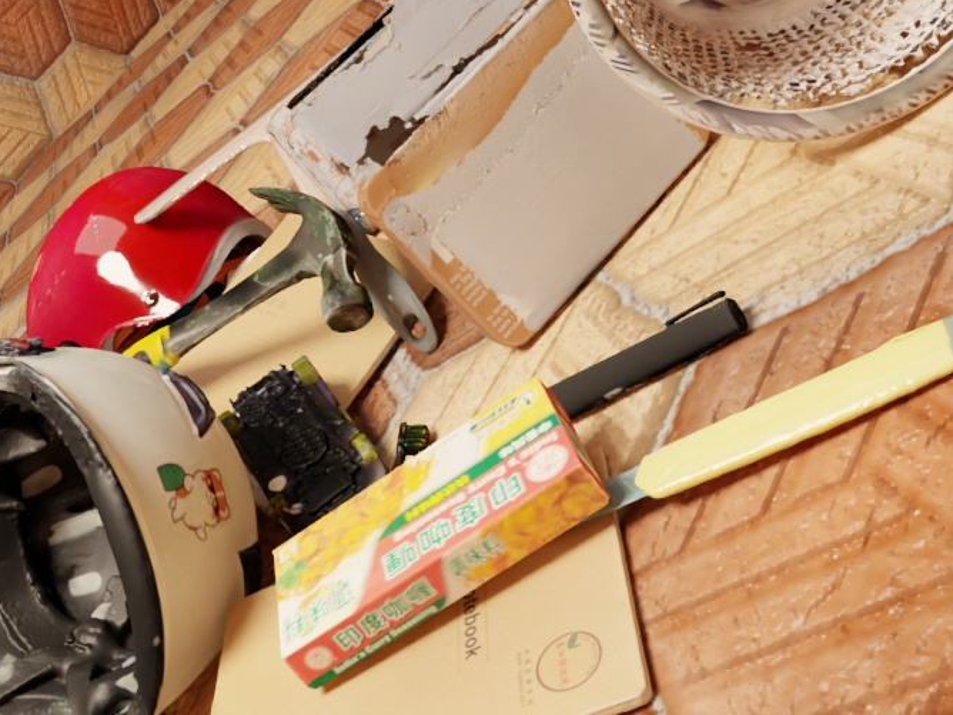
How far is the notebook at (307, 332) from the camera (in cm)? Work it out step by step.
Endpoints: (176, 369), (432, 287)
True size ≈ 18.0 cm
Size in the image = sqrt((432 - 176)^2 + (369 - 287)^2) = 269 px
Focal length ≈ 1310 px
Distance = focal length * true size / size in the image = 1310 * 18.0 / 269 = 87.7 cm
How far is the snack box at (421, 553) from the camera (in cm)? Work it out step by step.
Endpoints: (278, 627), (577, 437)
True size ≈ 15.9 cm
Size in the image = sqrt((577 - 278)^2 + (627 - 437)^2) = 354 px
Distance = focal length * true size / size in the image = 1310 * 15.9 / 354 = 58.8 cm
